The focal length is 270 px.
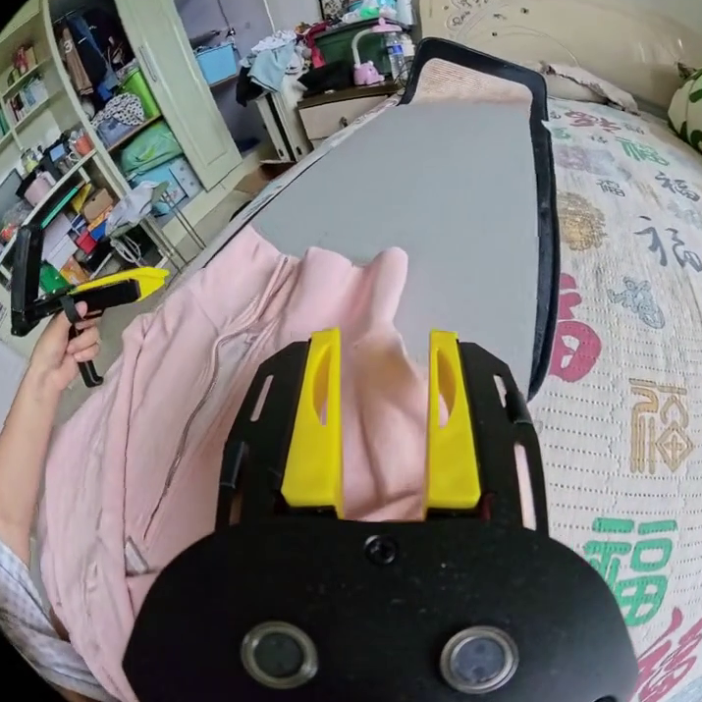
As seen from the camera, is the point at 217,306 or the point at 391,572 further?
the point at 217,306

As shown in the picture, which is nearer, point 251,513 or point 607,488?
point 251,513

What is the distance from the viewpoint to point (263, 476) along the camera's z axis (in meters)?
0.07

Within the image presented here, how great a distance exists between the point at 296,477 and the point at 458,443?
4.4cm

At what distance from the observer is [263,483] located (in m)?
0.07

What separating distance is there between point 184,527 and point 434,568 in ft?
0.81

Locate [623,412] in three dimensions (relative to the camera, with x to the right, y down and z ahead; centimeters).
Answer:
(21.8, 5.5, 15.0)

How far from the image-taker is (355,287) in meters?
0.26

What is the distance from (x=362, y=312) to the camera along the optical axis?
0.24m

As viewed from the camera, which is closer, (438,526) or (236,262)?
(438,526)

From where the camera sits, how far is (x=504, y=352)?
0.20m

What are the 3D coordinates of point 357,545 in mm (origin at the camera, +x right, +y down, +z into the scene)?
(0, 38, 47)

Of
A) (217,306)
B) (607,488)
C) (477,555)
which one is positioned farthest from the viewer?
(217,306)

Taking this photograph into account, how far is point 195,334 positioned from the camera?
301 mm

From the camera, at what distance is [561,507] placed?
14.0 centimetres

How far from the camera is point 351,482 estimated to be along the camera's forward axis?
171 mm

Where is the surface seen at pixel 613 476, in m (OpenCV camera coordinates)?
(0.191, 0.100, 0.133)

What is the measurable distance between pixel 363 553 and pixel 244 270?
1.126ft

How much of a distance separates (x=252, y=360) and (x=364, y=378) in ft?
0.38

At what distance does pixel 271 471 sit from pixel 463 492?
0.161ft

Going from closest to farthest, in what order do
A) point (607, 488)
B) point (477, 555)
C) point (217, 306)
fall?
point (477, 555) → point (607, 488) → point (217, 306)

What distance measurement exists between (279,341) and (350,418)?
104mm

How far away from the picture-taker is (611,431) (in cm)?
14.9
